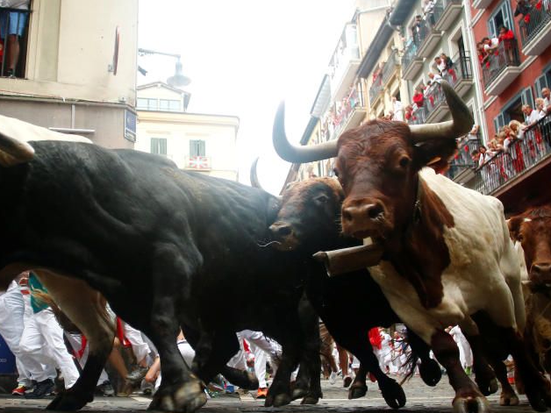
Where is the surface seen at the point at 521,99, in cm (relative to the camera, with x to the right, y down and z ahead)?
(872, -382, 2558)

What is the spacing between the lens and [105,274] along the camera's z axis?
4.77 meters

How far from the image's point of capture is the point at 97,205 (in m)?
4.67

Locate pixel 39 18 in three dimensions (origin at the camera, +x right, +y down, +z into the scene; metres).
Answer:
(-3.94, -3.14, 11.34)

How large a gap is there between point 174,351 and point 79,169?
1.38 meters

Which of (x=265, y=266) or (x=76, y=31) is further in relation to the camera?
(x=76, y=31)

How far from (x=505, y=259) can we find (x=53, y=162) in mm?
3935

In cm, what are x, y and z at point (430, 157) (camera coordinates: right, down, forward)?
(111, -36, 515)

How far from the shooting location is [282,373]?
6.47m

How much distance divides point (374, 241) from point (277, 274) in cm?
155

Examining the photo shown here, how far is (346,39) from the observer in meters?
51.5

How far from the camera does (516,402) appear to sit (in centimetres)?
651

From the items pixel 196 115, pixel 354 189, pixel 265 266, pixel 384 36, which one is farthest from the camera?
pixel 196 115

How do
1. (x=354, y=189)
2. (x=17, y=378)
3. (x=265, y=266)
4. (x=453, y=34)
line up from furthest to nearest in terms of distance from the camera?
(x=453, y=34) → (x=17, y=378) → (x=265, y=266) → (x=354, y=189)

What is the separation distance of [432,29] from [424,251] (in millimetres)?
29292

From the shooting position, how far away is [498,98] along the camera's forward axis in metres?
27.5

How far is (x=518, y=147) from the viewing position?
23035mm

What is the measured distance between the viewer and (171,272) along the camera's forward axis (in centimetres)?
461

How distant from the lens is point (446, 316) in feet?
16.3

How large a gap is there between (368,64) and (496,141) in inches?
848

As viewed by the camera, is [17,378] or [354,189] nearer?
[354,189]

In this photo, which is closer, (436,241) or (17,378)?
(436,241)

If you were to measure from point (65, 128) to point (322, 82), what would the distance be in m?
51.0
